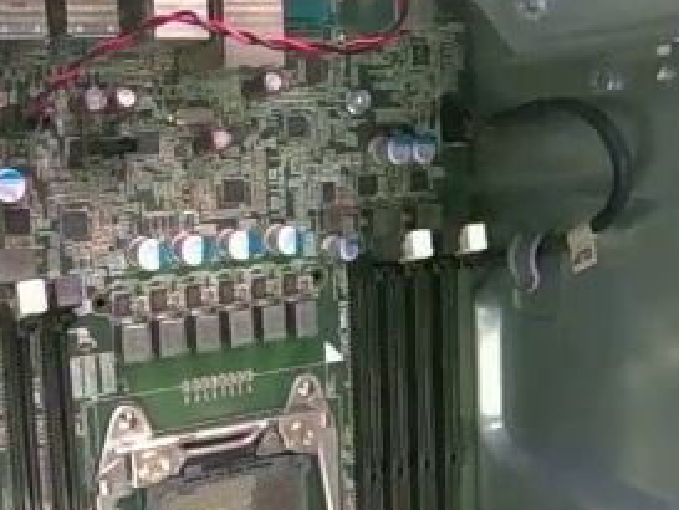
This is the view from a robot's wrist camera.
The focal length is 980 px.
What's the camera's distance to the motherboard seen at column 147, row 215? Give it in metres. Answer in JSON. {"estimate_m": 0.256}
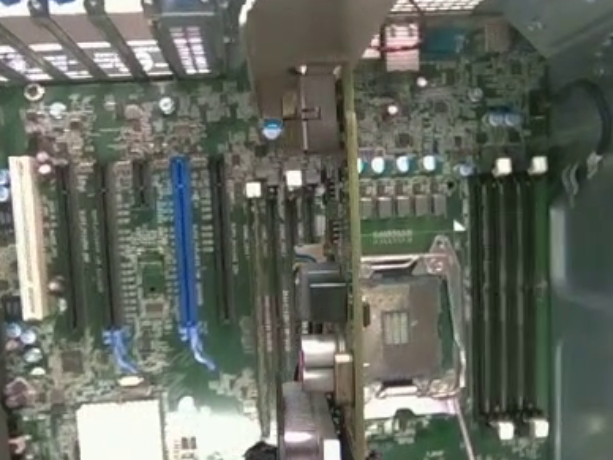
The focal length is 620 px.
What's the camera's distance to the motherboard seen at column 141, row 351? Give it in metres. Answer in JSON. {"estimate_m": 0.338}
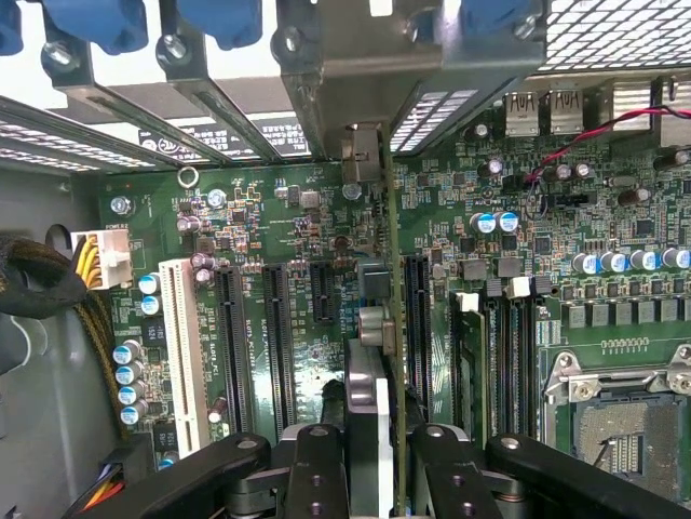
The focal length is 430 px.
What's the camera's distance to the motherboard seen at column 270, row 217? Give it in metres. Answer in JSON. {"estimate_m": 0.184}
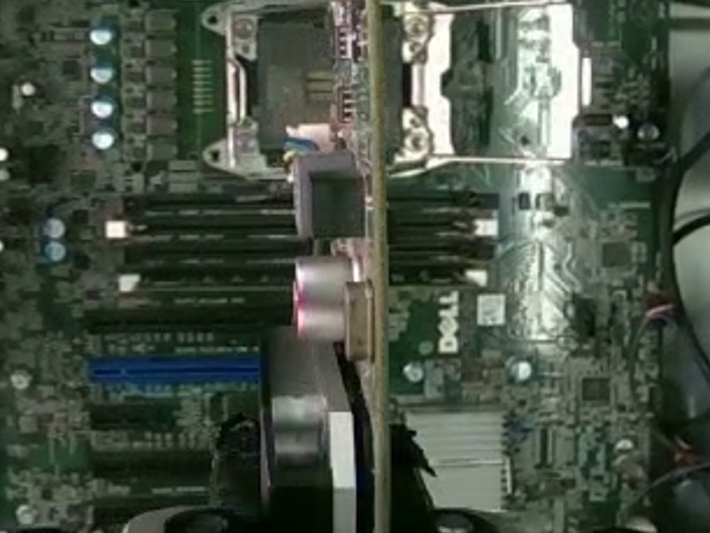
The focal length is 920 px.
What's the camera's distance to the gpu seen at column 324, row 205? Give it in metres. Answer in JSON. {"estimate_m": 0.128}
